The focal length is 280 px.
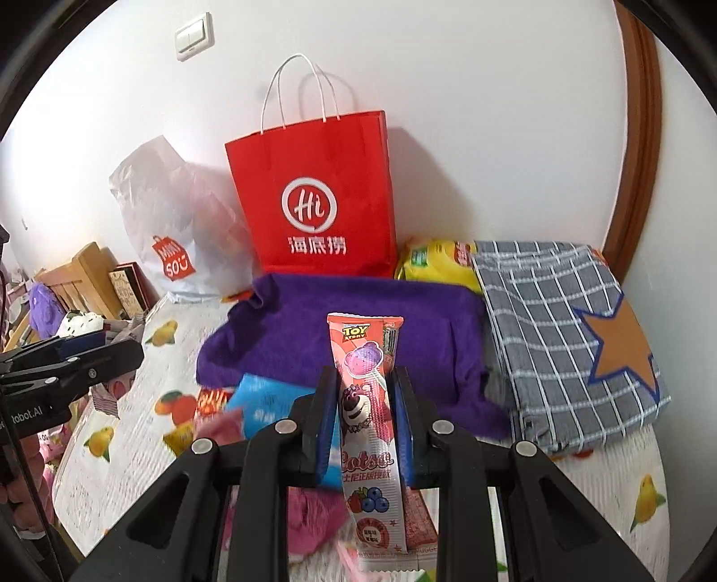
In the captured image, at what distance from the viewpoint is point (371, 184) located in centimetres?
32.5

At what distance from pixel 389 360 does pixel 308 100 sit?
432 millimetres

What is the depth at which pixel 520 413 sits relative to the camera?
0.730 ft

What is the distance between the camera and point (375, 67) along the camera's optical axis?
11.82 inches

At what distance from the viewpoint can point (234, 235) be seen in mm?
438

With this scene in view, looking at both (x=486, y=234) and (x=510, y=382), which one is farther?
(x=486, y=234)

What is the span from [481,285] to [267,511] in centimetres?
35.7

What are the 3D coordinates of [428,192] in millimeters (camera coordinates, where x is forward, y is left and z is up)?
(432, -110, 189)

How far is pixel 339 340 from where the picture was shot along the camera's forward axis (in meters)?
0.122

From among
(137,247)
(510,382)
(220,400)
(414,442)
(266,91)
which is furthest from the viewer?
(137,247)

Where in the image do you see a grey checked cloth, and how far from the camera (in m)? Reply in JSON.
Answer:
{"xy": [569, 331], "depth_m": 0.301}

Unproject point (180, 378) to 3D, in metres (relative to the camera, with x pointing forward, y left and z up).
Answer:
(0.336, 0.272, -0.110)

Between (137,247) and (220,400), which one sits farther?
(137,247)

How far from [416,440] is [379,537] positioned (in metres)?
0.042

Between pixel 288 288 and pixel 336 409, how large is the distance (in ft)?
1.225

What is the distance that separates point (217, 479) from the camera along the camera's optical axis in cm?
5.6

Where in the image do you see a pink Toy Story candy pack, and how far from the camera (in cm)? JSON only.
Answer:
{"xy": [367, 412], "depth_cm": 9.9}

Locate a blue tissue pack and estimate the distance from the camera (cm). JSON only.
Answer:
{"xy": [268, 403], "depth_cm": 23.7}

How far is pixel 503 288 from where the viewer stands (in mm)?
339

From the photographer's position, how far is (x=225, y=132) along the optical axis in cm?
38.9

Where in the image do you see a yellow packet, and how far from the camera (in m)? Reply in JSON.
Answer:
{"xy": [439, 264], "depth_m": 0.417}
